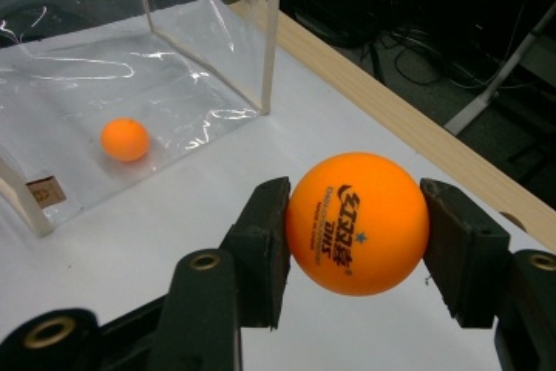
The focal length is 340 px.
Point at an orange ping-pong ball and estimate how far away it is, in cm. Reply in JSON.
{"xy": [355, 223], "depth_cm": 6.9}
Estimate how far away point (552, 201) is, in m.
1.39
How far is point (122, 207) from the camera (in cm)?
30.1
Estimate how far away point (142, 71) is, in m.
0.40
